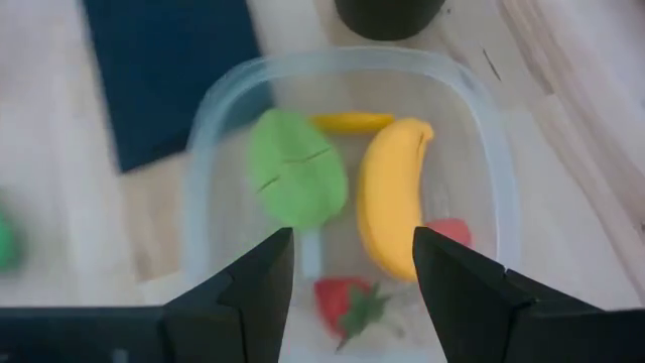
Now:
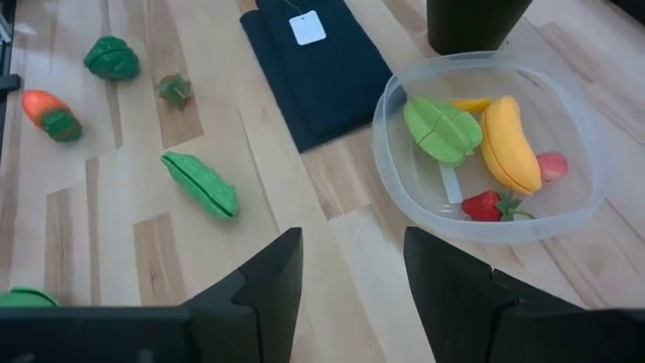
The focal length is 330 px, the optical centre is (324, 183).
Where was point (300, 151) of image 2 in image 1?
[124, 170]
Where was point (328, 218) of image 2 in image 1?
[141, 280]
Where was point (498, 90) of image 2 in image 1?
[415, 93]
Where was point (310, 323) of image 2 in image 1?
out of view
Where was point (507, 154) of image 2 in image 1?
[383, 224]
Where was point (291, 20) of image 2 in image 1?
out of view
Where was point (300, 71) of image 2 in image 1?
[137, 41]
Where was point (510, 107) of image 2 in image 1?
[406, 140]
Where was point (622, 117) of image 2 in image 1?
[578, 155]
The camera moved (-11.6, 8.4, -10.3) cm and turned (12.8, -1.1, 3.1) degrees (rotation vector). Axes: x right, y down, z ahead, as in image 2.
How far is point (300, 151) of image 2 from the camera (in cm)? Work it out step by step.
In image 1: (124, 170)
Lens distortion: small
Corrected for the turn = (124, 170) rotated by (-12.8, 1.1, -3.1) degrees = (130, 255)
Parallax in x = 130 - 300 = -170 px
Pixels from centre = 130 - 324 = -194 px
Depth = (focal length × move right - pixels from centre × move ahead) / parallax = (330 × (-11.6) - (-194) × (-10.3)) / (-170) = (-3828 - 1998.2) / (-170) = -5826.2 / (-170) = 34.3 cm
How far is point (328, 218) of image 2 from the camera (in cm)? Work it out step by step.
In image 1: (141, 280)
Lens distortion: small
Corrected for the turn = (141, 280) rotated by (-12.8, 1.1, -3.1) degrees = (139, 377)
Parallax in x = 139 - 328 = -189 px
Pixels from centre = 139 - 324 = -185 px
Depth = (focal length × move right - pixels from centre × move ahead) / parallax = (330 × (-11.6) - (-185) × (-10.3)) / (-189) = (-3828 - 1905.5) / (-189) = -5733.5 / (-189) = 30.3 cm
